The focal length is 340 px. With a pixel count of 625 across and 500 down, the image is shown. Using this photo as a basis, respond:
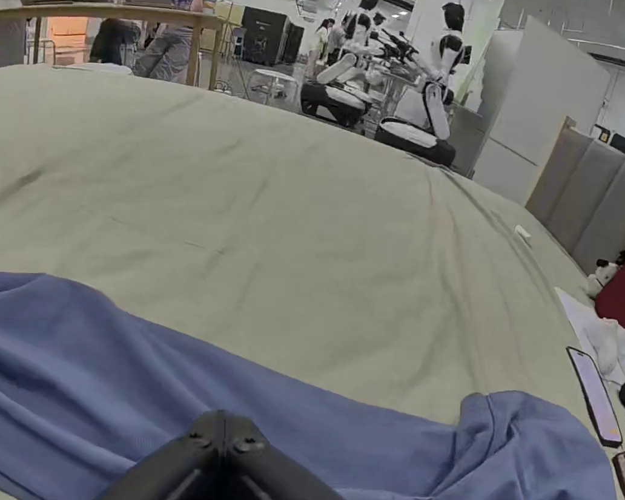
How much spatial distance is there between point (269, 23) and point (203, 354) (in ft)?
28.045

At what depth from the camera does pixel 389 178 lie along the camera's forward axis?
0.734m

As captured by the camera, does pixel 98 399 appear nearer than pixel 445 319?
Yes

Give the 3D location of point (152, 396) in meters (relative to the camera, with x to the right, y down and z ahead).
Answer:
(-0.078, 0.074, 0.149)

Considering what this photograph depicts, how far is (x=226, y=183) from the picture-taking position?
45.2 centimetres

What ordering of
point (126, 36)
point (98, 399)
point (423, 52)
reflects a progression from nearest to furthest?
1. point (98, 399)
2. point (126, 36)
3. point (423, 52)

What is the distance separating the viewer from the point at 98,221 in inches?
11.47

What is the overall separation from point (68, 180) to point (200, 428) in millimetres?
378

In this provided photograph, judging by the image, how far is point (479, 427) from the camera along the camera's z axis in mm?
229

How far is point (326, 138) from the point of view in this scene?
0.854m

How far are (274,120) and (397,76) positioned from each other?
122.50 inches

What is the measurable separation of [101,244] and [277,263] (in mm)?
170

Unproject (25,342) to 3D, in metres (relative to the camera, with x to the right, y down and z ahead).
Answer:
(-0.153, 0.051, 0.137)

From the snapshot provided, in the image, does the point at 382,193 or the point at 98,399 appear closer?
the point at 98,399

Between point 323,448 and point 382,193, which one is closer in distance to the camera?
point 323,448

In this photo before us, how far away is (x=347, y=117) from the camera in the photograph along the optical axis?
3.539m

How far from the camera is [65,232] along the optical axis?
0.261 metres

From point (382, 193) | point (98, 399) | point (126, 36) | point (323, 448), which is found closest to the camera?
point (98, 399)

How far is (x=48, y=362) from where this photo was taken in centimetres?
13.5

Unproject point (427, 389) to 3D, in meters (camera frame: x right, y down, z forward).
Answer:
(0.102, 0.115, 0.272)

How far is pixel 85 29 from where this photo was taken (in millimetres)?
5164

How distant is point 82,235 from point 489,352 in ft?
1.424

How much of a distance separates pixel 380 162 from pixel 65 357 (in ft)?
2.613
